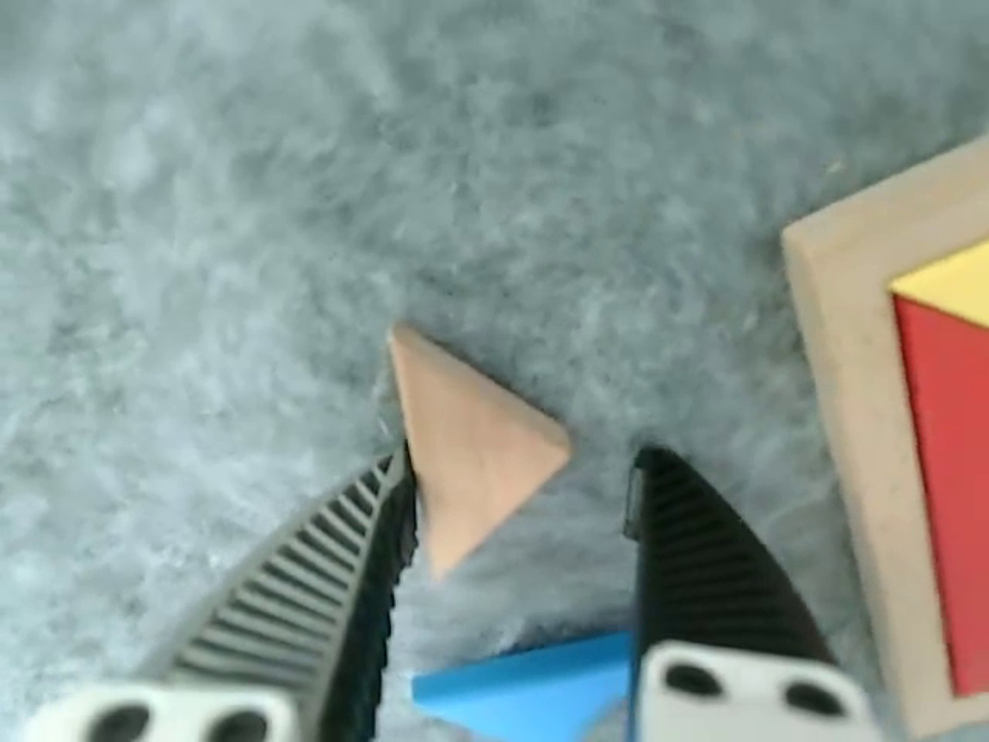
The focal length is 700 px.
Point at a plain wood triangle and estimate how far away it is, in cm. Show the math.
Position in the image: (472, 449)
Opposite edges: (411, 452), (563, 426)
Size in the image = √((563 − 411)² + (452 − 426)²) = 154 px
Real size ≈ 2.5 cm
Distance from the camera = focal length × real size ÷ size in the image = 700 × 2.5 ÷ 154 = 11.4 cm
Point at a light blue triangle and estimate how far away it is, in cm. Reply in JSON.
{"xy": [533, 680], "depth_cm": 13.3}
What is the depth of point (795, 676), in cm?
7.6
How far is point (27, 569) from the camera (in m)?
0.122
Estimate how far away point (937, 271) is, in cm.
9.6
